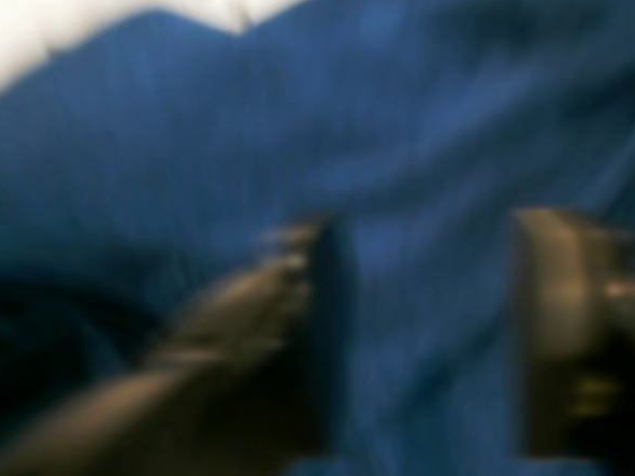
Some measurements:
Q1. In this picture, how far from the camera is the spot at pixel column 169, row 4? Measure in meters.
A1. Close to 0.208m.

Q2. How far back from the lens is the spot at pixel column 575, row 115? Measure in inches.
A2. Approximately 7.8in.

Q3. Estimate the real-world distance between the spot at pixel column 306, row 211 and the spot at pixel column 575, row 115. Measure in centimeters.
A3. Just about 10.2cm.

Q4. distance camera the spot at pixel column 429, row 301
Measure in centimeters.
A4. It's 18.2cm away.

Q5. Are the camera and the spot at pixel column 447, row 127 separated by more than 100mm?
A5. Yes

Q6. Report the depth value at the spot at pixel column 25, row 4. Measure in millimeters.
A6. Looks like 206mm.

